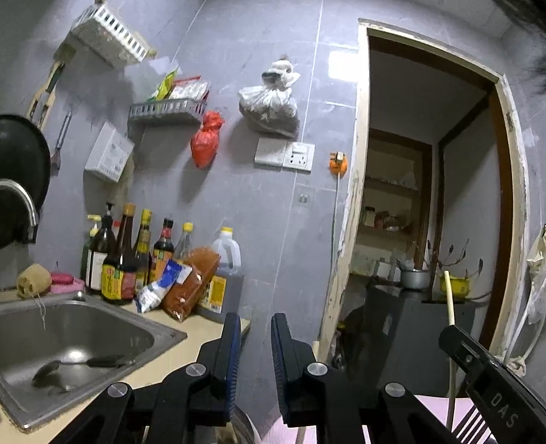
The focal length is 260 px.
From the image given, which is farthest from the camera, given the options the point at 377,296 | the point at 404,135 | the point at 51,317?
the point at 404,135

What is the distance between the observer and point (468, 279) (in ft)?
3.546

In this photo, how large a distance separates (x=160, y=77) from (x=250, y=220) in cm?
71.4

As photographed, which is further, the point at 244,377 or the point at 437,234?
the point at 437,234

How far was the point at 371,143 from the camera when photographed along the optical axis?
6.669 ft

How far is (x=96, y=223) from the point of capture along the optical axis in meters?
0.672

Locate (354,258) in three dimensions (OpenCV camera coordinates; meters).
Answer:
(0.650, 0.274, 1.953)

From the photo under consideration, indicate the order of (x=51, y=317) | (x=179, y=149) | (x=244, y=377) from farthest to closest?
(x=179, y=149) > (x=244, y=377) > (x=51, y=317)

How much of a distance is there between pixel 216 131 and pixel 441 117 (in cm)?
183.4

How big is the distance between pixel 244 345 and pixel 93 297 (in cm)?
46.1

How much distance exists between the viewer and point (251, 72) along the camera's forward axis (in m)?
0.817

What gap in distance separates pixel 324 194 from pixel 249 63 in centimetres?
57.1

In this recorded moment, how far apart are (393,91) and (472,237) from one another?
3.839 ft

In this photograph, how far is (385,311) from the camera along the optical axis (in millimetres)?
1132

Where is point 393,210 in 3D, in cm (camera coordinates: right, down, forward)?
(101.0, -11.7, 198.4)

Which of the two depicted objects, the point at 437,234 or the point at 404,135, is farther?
the point at 404,135

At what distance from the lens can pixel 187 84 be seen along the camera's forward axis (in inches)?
29.82

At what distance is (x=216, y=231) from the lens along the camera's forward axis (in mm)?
757

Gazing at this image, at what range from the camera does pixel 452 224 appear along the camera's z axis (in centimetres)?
148.1

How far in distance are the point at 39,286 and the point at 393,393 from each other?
2.256 feet

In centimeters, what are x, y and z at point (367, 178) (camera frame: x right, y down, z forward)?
(78.9, -37.4, 202.3)

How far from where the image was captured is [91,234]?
0.640m

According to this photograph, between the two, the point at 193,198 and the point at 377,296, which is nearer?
the point at 193,198
